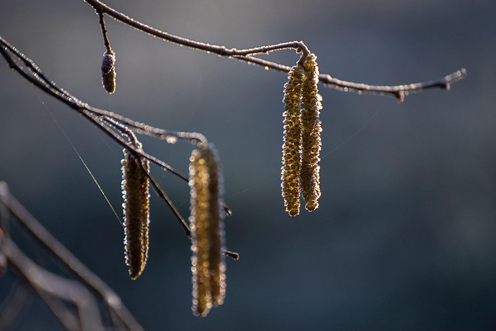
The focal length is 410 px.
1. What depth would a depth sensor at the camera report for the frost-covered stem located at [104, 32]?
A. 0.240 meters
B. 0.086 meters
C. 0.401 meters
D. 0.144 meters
D. 0.144 meters
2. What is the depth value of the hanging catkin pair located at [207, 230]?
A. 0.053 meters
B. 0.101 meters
B. 0.101 meters
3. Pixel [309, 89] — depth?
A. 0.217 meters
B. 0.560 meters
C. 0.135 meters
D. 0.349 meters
C. 0.135 meters
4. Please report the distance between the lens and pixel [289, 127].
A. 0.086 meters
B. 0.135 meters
B. 0.135 meters
